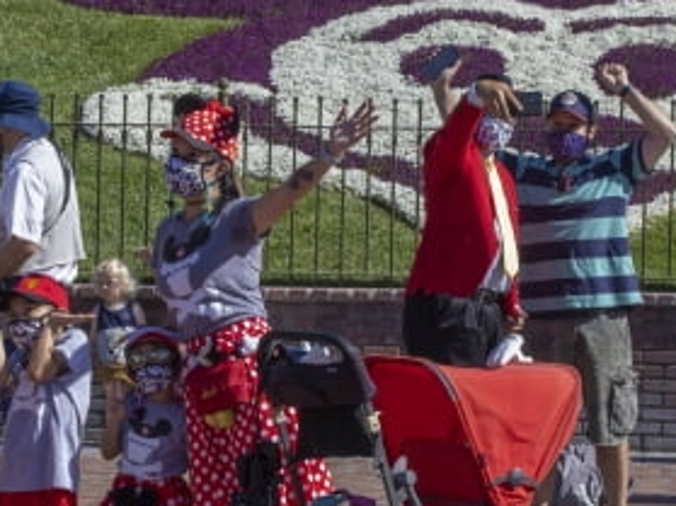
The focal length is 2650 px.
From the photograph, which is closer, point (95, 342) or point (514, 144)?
point (95, 342)

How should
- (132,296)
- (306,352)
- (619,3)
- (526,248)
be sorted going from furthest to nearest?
(619,3)
(526,248)
(132,296)
(306,352)

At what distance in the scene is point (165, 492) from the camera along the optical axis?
26.8 feet

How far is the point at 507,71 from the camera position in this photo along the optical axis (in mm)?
18717

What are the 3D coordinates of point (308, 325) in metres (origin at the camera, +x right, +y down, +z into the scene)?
(-0.16, 0.40, 14.45)

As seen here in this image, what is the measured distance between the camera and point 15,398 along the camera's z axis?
326 inches

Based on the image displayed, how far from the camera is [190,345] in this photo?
804cm

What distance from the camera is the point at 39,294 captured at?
27.5ft

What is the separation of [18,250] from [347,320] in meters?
6.39

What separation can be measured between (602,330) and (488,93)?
73.6 inches

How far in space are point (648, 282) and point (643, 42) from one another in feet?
17.2

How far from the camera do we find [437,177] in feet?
31.8

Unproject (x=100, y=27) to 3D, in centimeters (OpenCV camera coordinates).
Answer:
(-184, -174, 2051)

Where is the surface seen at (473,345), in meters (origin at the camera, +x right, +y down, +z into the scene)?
(0.50, 0.34, 9.70)

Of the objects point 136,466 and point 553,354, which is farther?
point 553,354

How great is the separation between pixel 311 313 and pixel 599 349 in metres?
3.85

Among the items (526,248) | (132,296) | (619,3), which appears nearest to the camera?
(132,296)

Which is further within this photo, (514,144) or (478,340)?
(514,144)

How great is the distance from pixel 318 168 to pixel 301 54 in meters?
11.9

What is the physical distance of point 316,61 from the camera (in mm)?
19266

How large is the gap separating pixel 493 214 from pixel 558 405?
196 cm

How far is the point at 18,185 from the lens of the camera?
29.4ft

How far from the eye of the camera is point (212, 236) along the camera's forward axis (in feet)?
26.3
